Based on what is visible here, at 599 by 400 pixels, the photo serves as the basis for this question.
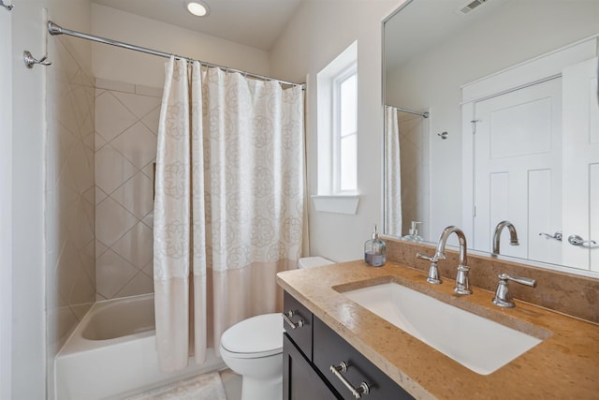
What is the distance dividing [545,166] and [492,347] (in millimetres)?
494

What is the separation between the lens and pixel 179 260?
142 centimetres

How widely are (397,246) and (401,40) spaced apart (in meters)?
0.91

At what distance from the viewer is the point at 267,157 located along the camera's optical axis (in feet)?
5.62

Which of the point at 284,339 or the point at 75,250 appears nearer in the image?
the point at 284,339

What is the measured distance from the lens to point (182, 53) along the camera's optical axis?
84.3 inches

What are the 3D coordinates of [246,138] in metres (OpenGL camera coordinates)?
(-0.36, 0.41, -1.63)

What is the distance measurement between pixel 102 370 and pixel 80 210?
998 millimetres

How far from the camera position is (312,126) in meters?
1.77

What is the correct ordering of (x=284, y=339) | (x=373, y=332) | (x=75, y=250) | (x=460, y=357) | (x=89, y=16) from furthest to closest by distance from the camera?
(x=89, y=16) > (x=75, y=250) > (x=284, y=339) > (x=460, y=357) > (x=373, y=332)

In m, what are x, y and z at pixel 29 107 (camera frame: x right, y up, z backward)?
(-1.15, 0.39, -1.04)

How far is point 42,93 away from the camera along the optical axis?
1141 millimetres

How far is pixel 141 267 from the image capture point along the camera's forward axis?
2.02 metres

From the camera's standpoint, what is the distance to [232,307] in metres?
1.61

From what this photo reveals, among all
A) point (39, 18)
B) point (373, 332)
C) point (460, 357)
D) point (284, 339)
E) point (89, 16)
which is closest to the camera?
point (373, 332)

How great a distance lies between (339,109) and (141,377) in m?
2.08

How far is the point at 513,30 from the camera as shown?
2.37ft

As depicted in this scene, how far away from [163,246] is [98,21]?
1880mm

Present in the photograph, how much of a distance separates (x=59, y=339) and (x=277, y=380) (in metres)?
1.17

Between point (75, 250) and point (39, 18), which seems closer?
point (39, 18)

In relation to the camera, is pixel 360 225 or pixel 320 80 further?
pixel 320 80

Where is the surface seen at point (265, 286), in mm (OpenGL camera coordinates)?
(-244, -615, -1733)

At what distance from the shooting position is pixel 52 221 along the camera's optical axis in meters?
1.24
